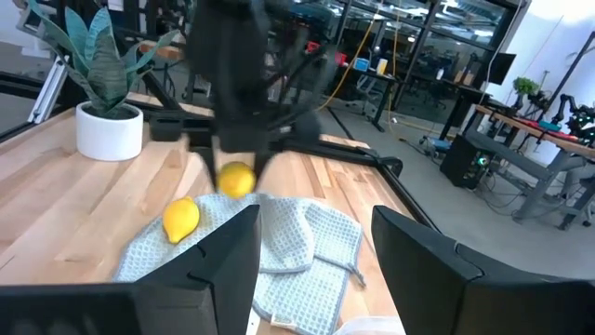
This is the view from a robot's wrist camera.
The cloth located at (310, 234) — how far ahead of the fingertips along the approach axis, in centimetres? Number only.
27.9
